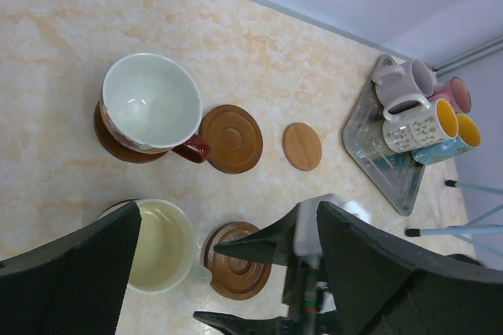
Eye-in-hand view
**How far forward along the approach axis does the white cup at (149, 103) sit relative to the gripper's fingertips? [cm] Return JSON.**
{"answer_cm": 24.6}

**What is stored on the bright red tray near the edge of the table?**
The tray is grey rather than bright red, and it holds several mugs.

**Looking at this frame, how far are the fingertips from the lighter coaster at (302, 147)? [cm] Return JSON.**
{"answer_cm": 43.0}

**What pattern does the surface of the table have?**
A mottled, marble-like pattern

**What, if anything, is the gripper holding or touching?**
Apparently a pale cup

